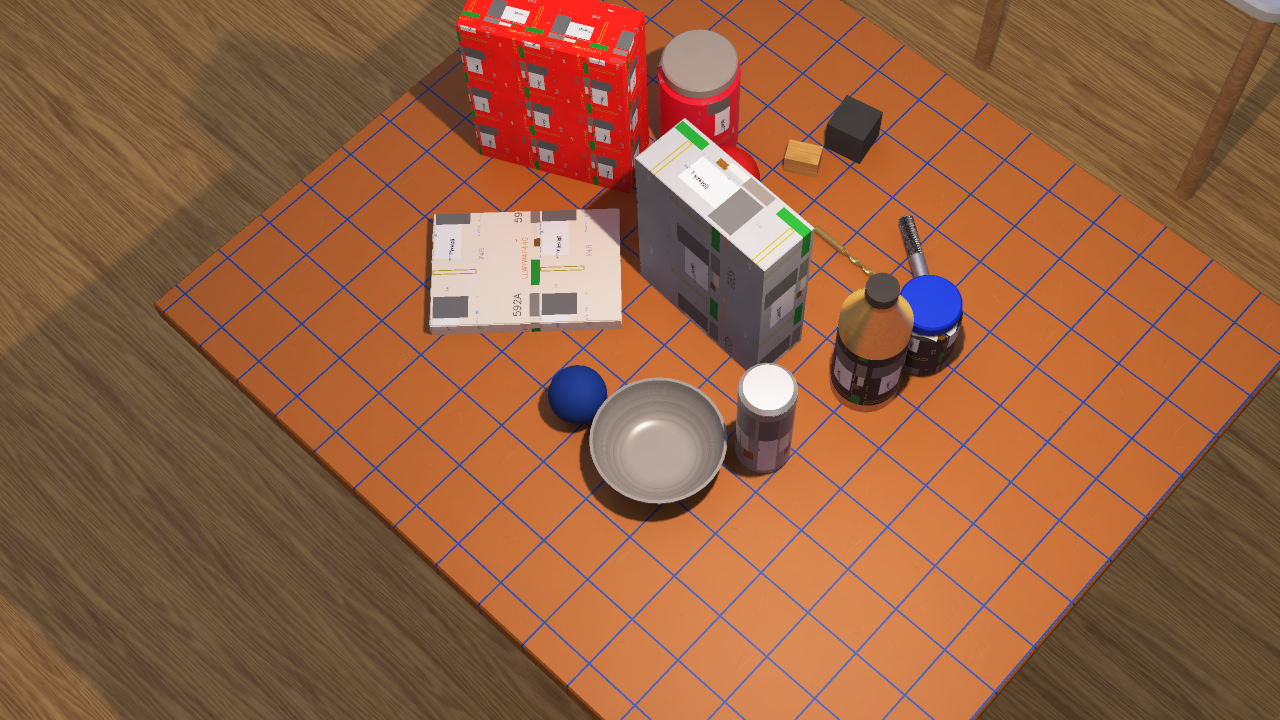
Input: 3 feet: is the block at column 803, row 158 farther than that from the camera?
Output: yes
Input: 5.4 feet: is the point at column 887, row 22 farther than that from the camera?
Output: yes
Input: 12 feet: is the bottle at column 871, row 345 farther than that from the camera?
Output: no
Input: 7.9 feet: is the ball at column 577, row 394 farther than that from the camera?
Output: no
Input: 10 feet: is the bowl at column 658, row 440 farther than that from the camera?
Output: no
Input: 20 feet: is the point at column 91, row 153 farther than that from the camera?
Output: no
